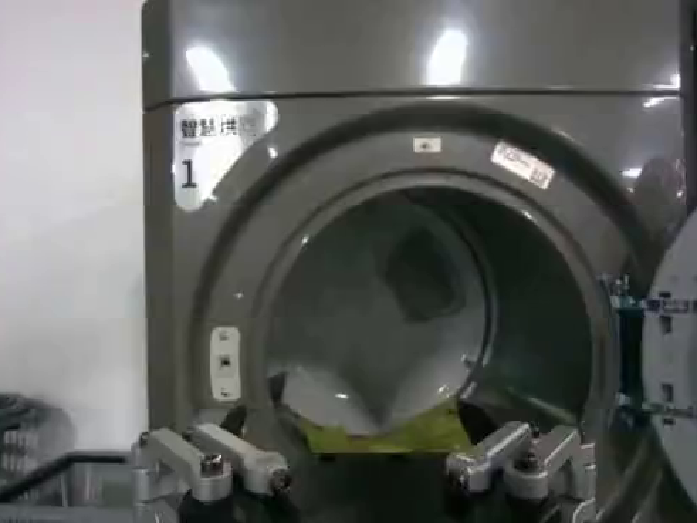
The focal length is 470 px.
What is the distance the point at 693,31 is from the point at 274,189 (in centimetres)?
8.6

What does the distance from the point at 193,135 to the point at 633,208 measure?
0.261ft

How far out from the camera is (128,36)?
200mm

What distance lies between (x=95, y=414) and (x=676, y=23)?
22.5cm

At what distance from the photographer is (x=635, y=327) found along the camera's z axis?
8.7 centimetres

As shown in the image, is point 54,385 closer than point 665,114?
No

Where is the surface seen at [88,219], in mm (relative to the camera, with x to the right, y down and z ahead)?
(-112, -18, 195)

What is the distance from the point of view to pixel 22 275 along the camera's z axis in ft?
0.64

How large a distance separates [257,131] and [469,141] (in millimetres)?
38

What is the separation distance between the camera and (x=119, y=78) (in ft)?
0.65

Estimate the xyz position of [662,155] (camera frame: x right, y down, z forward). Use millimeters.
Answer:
(58, -19, 89)

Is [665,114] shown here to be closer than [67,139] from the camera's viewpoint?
Yes

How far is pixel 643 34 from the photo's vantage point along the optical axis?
0.09m

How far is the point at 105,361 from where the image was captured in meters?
0.19

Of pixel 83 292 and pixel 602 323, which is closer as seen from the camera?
pixel 602 323

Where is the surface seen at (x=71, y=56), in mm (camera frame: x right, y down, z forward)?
(-121, -90, 199)

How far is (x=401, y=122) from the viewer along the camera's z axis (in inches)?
3.33

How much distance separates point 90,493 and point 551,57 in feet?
0.70

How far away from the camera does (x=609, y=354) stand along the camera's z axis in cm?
8.8

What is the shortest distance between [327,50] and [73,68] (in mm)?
172

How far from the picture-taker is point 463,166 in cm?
8.6
